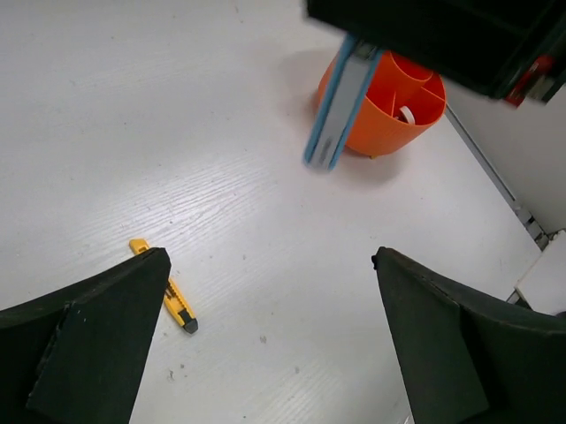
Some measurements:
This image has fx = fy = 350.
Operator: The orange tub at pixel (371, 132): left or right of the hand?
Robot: right
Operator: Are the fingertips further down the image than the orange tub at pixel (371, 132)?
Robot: yes
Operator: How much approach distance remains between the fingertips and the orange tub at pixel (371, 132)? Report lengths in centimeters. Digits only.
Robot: 25.3
